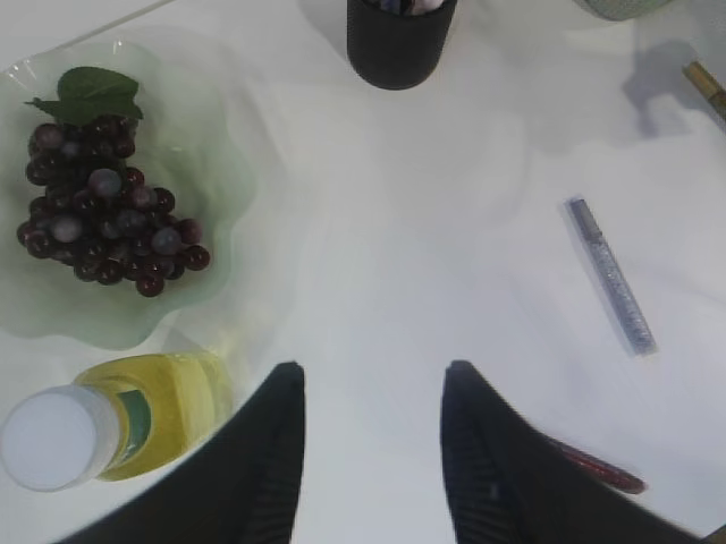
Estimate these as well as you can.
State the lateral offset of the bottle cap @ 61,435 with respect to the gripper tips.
0.121 m to the left.
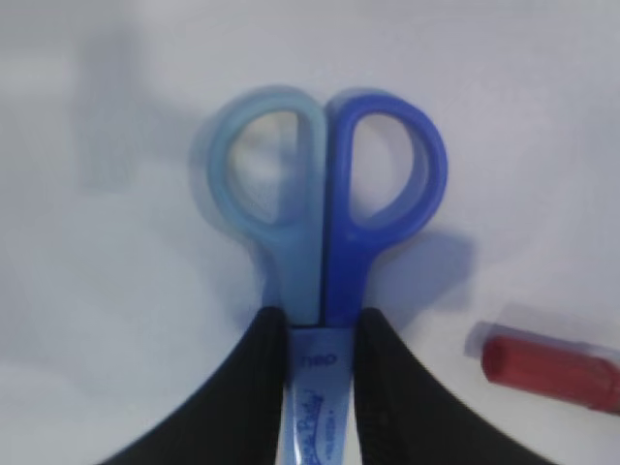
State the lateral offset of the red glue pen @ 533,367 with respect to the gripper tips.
0.053 m to the right.
